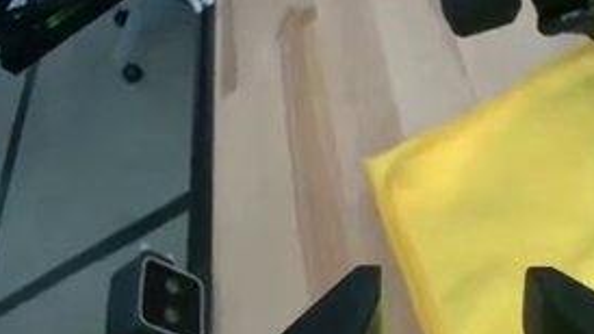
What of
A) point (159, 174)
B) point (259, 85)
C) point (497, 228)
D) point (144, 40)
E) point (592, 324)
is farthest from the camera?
point (144, 40)

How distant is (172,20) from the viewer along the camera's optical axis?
258.8 cm

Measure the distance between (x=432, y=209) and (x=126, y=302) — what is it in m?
0.165

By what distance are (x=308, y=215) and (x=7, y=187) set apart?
2.468m

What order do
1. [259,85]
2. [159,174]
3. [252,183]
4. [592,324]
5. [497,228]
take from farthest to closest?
[159,174] > [259,85] > [252,183] > [497,228] > [592,324]

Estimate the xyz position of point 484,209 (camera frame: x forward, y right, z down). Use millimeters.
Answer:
(338, 92, 21)

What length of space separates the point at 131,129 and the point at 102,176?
177 millimetres

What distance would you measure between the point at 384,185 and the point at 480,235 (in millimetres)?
68

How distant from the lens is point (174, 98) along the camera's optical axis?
2288 mm

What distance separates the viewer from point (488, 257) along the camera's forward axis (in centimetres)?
32.2

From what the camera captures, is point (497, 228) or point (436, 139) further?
point (436, 139)

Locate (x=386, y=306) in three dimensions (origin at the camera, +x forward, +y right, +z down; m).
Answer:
(0.346, 0.045, 0.069)

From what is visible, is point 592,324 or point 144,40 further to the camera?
point 144,40

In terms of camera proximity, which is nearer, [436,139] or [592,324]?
[592,324]

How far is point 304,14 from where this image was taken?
0.529 m

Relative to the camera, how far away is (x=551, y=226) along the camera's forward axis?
0.310 meters

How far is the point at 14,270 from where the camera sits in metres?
2.321

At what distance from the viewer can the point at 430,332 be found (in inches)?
12.69

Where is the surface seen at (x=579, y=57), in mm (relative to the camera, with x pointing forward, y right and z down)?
(349, 146, -57)

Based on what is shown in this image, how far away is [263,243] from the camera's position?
16.69 inches

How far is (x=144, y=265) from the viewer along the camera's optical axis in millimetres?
394

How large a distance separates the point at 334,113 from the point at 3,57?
483 mm

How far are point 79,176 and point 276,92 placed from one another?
6.623 feet
